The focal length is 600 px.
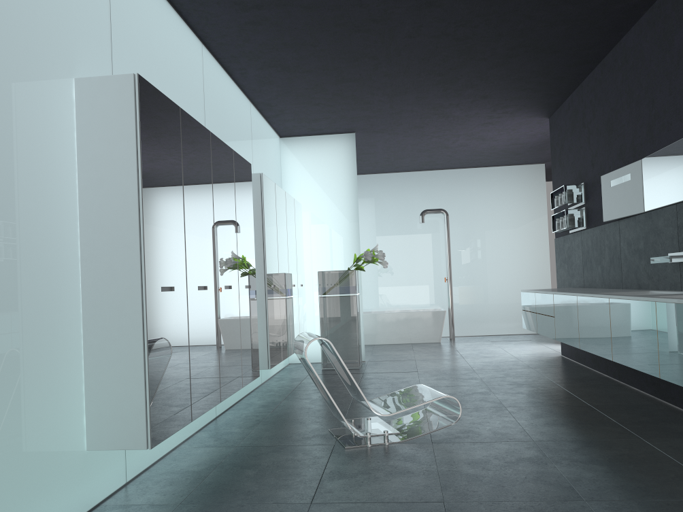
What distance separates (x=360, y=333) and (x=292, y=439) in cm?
465

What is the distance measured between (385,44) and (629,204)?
307 cm

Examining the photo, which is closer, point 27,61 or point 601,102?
point 27,61

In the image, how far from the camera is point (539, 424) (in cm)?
513

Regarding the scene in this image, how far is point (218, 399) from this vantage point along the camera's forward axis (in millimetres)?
4779

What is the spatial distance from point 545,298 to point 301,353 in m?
3.79

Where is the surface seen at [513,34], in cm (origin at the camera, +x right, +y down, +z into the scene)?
(178, -230, 631)

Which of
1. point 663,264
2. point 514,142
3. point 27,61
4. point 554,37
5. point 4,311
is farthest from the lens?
point 514,142

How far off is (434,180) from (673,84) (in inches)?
327

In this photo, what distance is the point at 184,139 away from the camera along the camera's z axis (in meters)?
4.32

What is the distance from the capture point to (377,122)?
9499 millimetres

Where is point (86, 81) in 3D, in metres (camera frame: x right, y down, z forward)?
(-1.52, -1.04, 3.62)

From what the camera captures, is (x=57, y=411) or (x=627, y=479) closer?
(x=57, y=411)

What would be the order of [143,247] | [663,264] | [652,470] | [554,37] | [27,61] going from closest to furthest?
[27,61] → [143,247] → [652,470] → [663,264] → [554,37]

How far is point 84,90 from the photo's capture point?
3.62m

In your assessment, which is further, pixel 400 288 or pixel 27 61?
pixel 400 288

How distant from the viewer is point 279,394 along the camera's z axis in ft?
23.5

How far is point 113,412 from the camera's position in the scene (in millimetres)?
3515

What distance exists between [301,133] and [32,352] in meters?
7.40

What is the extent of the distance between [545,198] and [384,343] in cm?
486

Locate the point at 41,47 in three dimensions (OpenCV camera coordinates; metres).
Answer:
(-1.63, -1.13, 3.31)

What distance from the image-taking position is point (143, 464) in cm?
428

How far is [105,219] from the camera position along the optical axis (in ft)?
11.7
